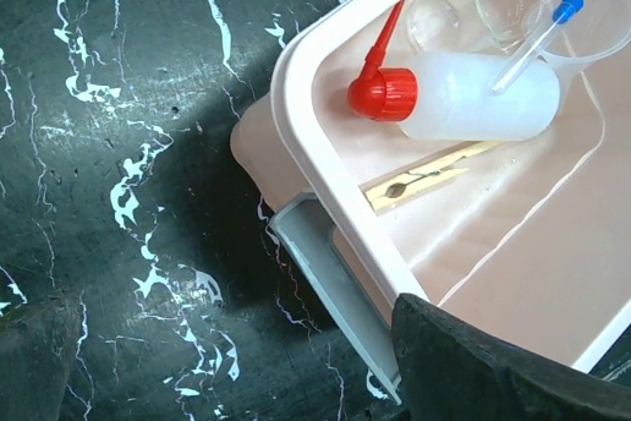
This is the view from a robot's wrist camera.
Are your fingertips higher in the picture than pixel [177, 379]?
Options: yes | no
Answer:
yes
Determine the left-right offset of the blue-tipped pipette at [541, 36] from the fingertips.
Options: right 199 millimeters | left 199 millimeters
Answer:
right 199 millimeters
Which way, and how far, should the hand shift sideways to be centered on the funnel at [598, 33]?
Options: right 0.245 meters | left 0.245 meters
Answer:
right 0.245 meters
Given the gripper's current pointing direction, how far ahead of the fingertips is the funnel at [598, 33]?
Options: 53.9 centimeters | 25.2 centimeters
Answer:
25.2 centimeters
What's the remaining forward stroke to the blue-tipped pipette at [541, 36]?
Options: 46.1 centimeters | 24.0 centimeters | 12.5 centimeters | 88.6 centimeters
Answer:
24.0 centimeters
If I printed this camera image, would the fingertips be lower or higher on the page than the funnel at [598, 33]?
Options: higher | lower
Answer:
lower
